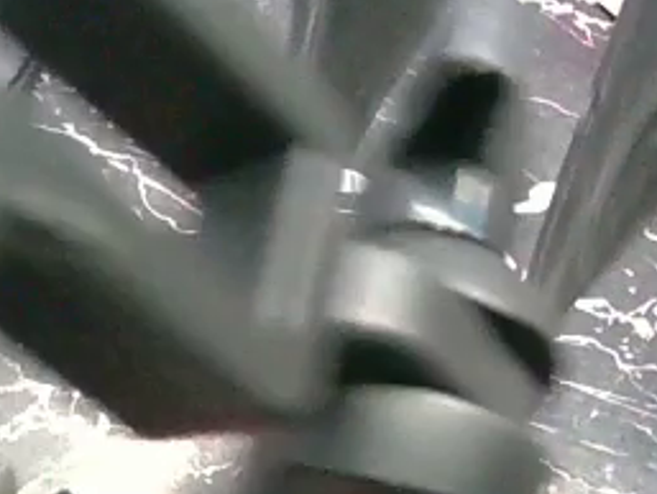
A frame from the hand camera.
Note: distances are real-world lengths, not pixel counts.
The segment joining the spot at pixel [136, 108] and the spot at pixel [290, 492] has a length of 38 millimetres.
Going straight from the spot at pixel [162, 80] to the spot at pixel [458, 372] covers 38 millimetres.
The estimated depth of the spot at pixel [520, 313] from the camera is 105 millimetres.
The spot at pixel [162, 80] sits 85 millimetres from the camera.
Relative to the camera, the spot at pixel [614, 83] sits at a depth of 176 millimetres.
